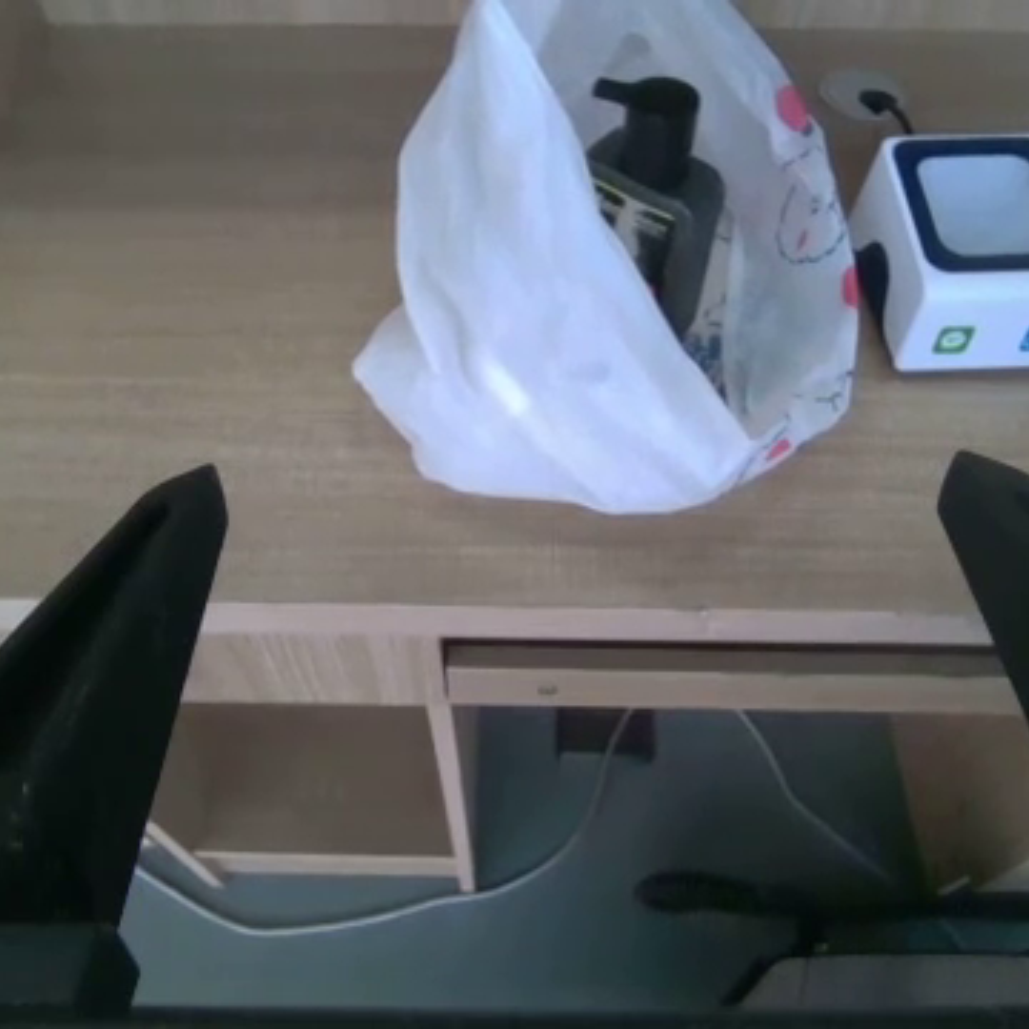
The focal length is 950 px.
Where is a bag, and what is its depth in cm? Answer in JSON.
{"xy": [538, 387], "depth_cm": 39.6}
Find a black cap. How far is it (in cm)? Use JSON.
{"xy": [658, 101], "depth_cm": 39.8}
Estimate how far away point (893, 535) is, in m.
0.44
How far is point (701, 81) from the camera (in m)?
0.53
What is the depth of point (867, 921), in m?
1.03
